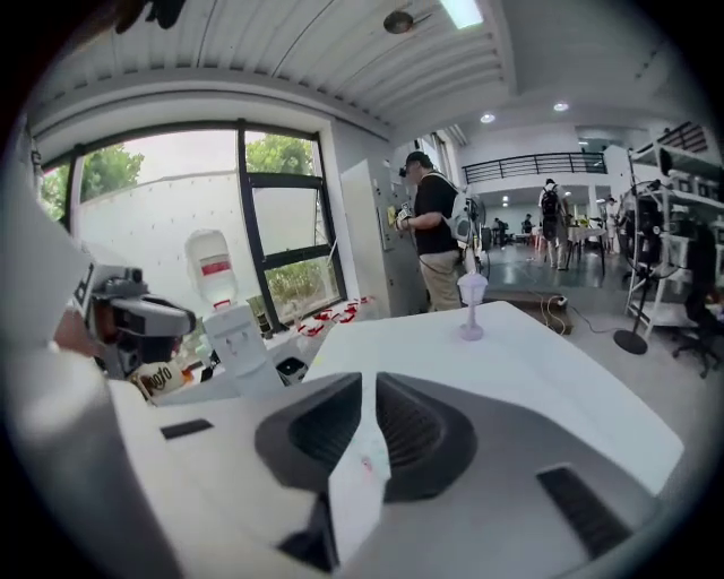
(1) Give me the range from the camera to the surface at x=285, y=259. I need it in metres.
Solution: 1.62 metres
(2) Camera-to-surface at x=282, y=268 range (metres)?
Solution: 1.69 metres
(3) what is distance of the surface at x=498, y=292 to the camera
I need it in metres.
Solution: 2.00 metres
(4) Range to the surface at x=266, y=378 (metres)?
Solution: 0.99 metres
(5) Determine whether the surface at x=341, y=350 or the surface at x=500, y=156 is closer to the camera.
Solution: the surface at x=341, y=350
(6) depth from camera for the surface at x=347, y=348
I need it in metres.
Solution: 0.50 metres
